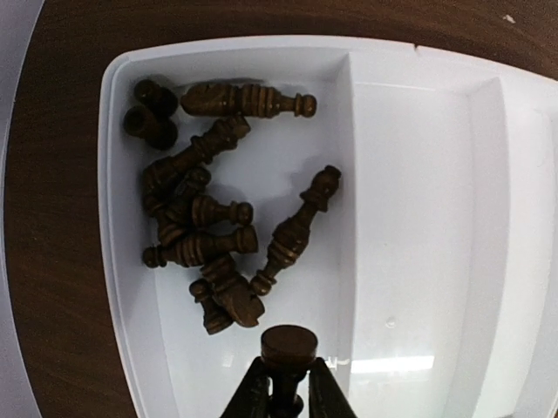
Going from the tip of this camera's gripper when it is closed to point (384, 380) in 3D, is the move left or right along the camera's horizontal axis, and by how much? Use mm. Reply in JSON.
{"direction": "right", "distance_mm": 57}

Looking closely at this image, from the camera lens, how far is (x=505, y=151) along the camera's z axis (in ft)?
0.384

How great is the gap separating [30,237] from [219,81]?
16.5 centimetres

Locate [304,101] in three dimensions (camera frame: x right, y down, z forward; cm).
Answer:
(0.8, -5.4, 13.0)

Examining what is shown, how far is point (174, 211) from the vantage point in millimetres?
130

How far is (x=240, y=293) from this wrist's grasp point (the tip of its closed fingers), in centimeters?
4.9

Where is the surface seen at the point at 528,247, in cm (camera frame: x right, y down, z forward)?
(15.7, 2.0, 14.6)

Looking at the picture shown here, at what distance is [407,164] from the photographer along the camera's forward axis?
5.61 inches

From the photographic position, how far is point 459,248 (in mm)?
146

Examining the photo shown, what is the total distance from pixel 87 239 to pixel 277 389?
0.141 m

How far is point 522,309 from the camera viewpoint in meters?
0.149

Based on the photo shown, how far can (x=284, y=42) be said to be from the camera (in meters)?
0.102

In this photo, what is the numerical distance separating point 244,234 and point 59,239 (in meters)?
0.127

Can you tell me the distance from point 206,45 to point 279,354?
11.6 centimetres

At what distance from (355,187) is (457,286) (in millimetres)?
93

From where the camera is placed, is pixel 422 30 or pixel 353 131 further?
pixel 422 30

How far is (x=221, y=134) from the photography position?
129mm

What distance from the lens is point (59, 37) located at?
0.140 m

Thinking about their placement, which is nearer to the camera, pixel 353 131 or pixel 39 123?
pixel 353 131

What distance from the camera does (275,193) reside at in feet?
0.468

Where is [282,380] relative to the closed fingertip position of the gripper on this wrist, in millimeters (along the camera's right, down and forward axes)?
(-2, -3, -13)

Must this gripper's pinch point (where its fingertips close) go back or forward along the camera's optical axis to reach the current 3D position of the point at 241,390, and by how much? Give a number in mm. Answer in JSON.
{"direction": "back", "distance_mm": 23}

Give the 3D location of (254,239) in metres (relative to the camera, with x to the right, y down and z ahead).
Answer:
(-0.015, 0.011, 0.135)

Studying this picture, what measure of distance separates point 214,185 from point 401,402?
0.173 metres
